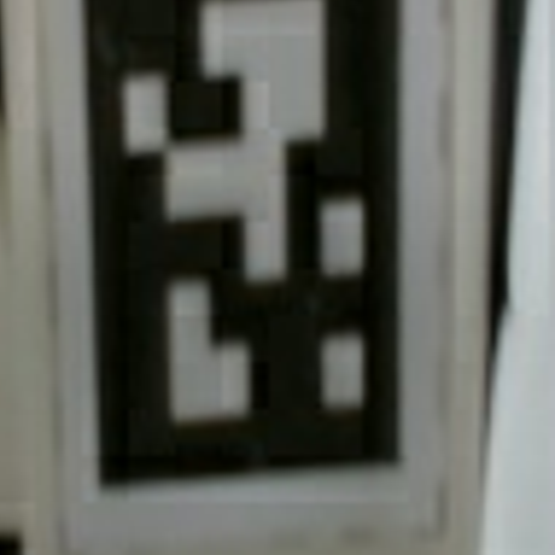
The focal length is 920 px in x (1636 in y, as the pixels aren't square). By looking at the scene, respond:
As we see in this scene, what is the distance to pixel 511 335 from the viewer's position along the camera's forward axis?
0.095m

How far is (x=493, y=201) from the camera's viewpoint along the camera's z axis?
0.307 feet

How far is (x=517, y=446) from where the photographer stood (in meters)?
0.097

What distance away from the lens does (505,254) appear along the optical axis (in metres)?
0.094

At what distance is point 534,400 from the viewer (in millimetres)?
96

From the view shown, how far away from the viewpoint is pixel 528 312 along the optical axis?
0.095 meters

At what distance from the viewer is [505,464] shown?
0.097 metres
